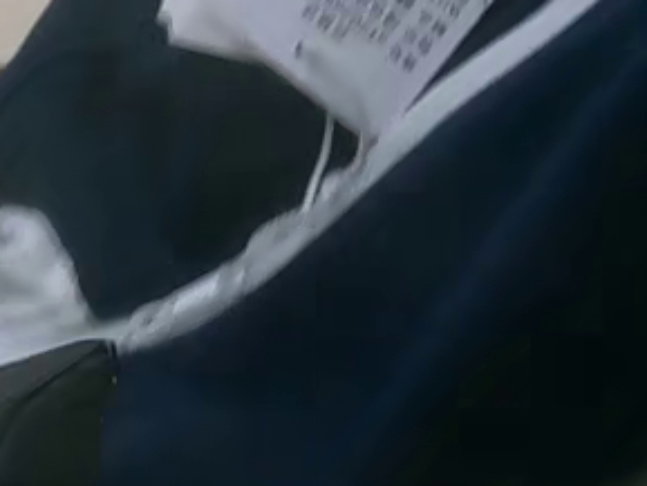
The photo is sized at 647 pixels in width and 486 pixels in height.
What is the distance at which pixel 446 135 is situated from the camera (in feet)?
0.436

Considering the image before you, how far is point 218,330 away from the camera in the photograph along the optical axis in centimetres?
15.2

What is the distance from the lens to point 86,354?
0.095 metres

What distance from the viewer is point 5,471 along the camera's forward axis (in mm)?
69

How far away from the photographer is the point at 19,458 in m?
0.072
